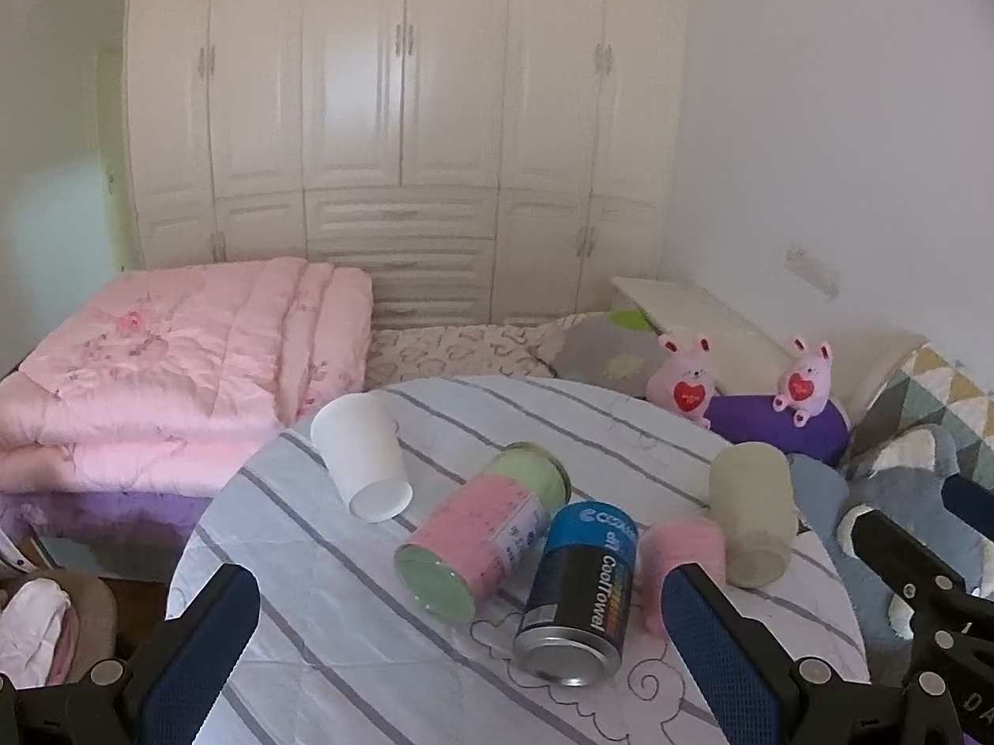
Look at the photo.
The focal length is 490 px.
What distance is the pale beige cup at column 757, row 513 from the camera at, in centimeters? 31.1 cm
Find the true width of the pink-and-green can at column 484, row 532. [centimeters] 6.2 cm
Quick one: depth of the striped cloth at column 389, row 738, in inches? 9.2 in
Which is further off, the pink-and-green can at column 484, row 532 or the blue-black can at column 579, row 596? The pink-and-green can
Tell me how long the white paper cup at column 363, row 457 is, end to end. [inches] 4.1 in
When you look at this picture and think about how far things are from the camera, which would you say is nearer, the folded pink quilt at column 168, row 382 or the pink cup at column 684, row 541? The pink cup
